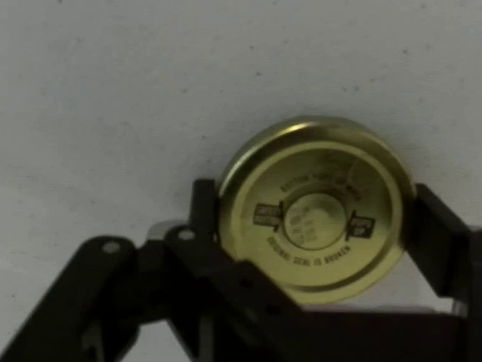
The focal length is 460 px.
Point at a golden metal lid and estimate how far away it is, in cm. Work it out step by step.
Location: (317, 214)
Edges: (241, 151), (396, 262)
Span in pixels = sqrt((396 - 241)**2 + (262 - 151)**2) = 191 px
Real span ~ 6.3 cm
Depth = focal length * real span / span in pixels = 460 * 6.3 / 191 = 15.2 cm
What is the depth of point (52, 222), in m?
0.171
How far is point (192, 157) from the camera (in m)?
0.164
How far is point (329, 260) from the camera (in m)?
0.151
